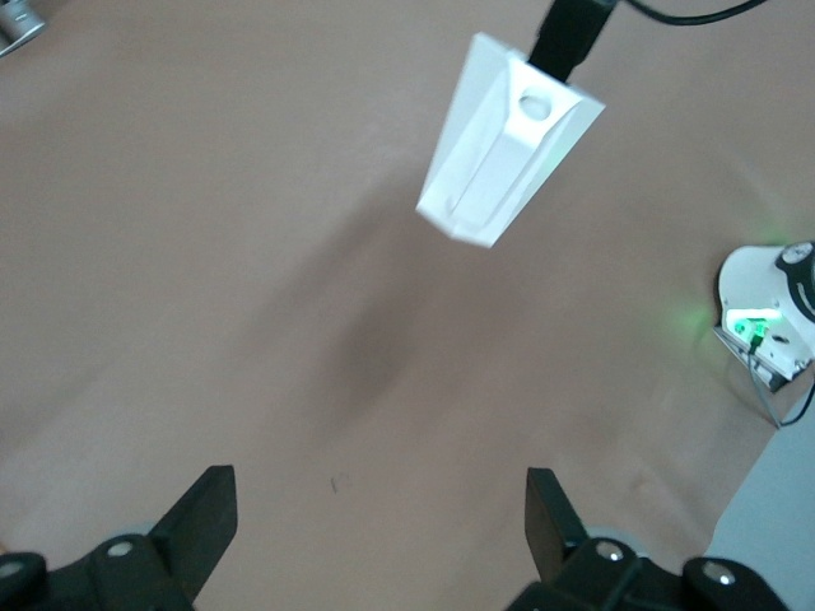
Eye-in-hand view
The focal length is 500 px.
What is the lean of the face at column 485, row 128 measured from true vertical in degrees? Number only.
27

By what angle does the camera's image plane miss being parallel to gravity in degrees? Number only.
76

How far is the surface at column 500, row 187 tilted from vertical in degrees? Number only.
29

